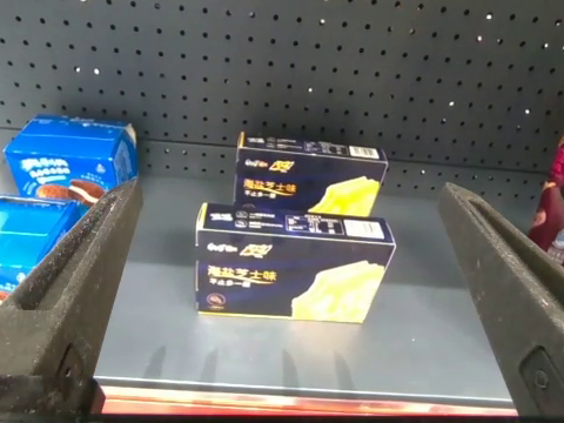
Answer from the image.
The depth at the navy biscuit box @ column 291, row 264 is 0.32 metres.
The longest visible dimension of the navy biscuit box @ column 291, row 264 is 0.16 metres.
